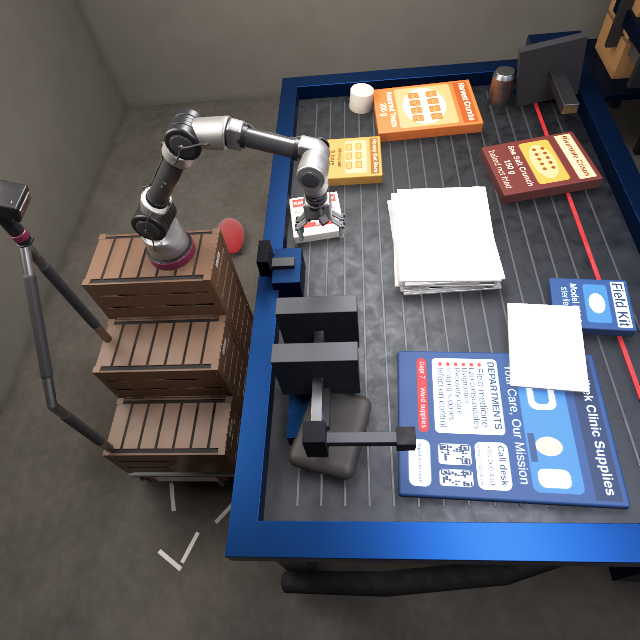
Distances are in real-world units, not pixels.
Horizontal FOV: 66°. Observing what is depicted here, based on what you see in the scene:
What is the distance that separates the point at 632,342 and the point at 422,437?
0.76 meters

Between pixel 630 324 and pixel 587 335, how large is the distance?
0.12 metres

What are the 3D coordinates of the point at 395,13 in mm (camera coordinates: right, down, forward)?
(519, -2105, 3388)

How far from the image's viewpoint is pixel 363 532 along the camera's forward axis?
1.28 meters

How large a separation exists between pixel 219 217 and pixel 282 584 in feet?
7.22

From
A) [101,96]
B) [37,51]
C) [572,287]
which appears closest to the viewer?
[572,287]

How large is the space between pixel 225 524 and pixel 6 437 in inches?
49.41

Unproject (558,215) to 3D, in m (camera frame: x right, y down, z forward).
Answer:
(0.913, -0.400, 1.889)

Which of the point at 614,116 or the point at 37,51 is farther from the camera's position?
the point at 614,116

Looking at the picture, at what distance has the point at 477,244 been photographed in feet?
5.77

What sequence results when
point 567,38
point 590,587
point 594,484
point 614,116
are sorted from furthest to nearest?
1. point 614,116
2. point 567,38
3. point 590,587
4. point 594,484

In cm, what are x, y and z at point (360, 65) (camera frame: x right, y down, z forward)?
(30.4, -190.8, 369.7)

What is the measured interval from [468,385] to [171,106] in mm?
3537

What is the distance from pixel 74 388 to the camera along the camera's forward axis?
261.0 centimetres

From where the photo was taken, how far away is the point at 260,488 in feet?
4.49

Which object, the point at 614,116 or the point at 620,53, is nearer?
the point at 620,53

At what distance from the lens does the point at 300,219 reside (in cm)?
150.2

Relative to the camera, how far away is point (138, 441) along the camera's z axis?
6.495 ft

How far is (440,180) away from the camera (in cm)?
206.9

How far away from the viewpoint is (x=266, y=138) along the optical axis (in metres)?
1.35

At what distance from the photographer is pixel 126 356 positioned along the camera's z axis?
1934 mm

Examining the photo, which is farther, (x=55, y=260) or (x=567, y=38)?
(x=55, y=260)

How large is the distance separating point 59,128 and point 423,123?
92.63 inches
